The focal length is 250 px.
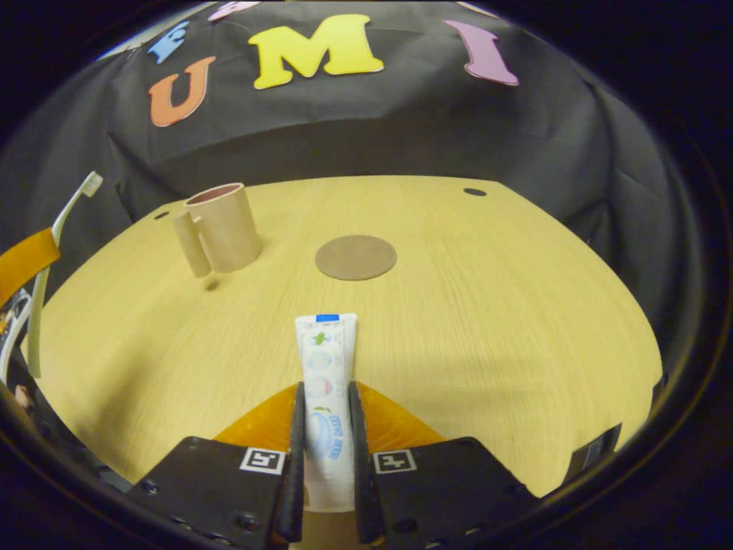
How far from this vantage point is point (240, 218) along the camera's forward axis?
0.838ft

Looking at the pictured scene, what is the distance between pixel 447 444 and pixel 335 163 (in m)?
0.672

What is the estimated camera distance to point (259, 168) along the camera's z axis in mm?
582

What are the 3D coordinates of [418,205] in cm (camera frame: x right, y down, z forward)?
(10.0, -14.4, 43.0)

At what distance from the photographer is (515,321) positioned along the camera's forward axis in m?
0.199

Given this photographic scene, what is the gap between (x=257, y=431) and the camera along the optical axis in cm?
7.8

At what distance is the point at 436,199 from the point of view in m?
0.458

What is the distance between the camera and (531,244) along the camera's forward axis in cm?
31.8

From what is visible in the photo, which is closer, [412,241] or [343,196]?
[412,241]

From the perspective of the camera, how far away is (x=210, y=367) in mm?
161

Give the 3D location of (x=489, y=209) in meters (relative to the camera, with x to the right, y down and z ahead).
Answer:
(0.245, -0.144, 0.424)

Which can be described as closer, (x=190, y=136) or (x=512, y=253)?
(x=512, y=253)

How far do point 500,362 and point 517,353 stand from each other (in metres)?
0.021

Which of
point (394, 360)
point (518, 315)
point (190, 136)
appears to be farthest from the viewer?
point (190, 136)

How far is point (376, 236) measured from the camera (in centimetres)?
33.4

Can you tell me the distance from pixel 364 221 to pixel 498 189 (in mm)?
428

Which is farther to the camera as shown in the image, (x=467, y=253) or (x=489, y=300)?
(x=467, y=253)

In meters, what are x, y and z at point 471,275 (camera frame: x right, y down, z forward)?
(0.119, 0.000, 0.258)

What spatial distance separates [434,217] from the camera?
38.5 centimetres

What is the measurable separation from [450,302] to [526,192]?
2.022ft

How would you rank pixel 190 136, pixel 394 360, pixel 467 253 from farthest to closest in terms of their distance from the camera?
pixel 190 136
pixel 467 253
pixel 394 360

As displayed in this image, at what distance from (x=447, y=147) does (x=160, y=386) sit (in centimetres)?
75.3

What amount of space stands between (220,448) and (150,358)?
0.194 m
